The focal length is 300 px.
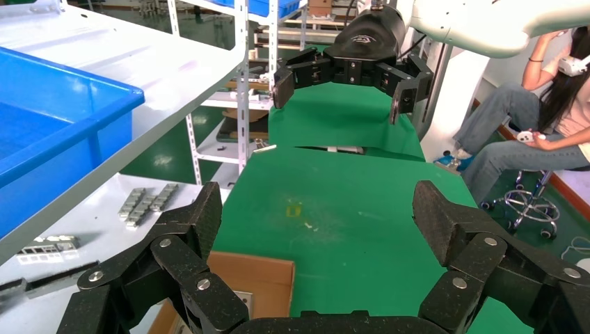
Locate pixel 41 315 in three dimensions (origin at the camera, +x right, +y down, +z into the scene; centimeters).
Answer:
(-48.3, 27.5, 57.0)

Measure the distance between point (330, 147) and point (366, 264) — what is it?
900 mm

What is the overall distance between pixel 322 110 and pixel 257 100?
13.74 inches

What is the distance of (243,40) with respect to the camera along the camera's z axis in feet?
2.23

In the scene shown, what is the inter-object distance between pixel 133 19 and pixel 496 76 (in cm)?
470.2

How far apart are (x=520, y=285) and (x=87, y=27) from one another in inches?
33.67

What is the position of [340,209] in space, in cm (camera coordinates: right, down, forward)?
(10.2, 9.0, 69.6)

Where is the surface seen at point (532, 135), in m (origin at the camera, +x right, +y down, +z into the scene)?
(1.226, -0.183, 1.553)

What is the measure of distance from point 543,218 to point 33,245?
8.435 feet

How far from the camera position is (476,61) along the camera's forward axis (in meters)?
1.60

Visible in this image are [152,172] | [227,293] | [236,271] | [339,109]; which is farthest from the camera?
[152,172]

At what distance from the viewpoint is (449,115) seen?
5.827ft

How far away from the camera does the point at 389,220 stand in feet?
2.21

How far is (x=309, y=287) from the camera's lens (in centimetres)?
52.6

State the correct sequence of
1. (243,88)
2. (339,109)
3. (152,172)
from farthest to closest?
(152,172) > (339,109) > (243,88)

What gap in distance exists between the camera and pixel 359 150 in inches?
56.14

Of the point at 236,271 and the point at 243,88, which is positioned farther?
the point at 243,88

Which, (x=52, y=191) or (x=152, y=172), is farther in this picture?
(x=152, y=172)

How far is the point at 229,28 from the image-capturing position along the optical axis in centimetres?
488.2

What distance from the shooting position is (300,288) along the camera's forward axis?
20.51 inches

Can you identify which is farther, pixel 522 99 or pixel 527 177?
pixel 527 177

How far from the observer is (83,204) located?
0.84 m

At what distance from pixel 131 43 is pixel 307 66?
1.683 ft
